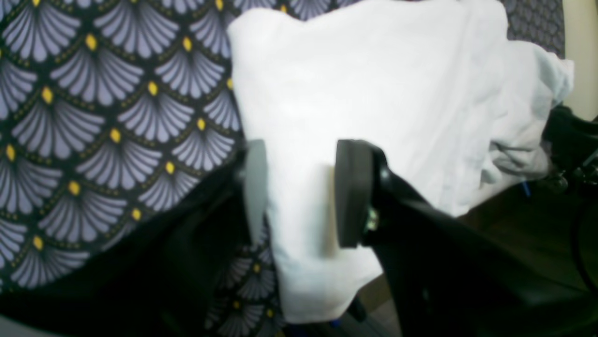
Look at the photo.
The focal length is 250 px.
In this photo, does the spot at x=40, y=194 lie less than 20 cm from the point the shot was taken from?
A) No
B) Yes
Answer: B) Yes
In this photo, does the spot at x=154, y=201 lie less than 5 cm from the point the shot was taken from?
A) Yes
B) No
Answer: B) No
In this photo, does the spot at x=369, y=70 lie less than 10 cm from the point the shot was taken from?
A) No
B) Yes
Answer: A) No
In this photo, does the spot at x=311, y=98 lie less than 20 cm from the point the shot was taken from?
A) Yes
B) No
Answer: A) Yes
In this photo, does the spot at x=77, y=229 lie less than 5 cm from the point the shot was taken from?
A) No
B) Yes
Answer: A) No
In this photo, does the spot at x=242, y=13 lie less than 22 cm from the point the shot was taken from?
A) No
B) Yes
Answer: B) Yes
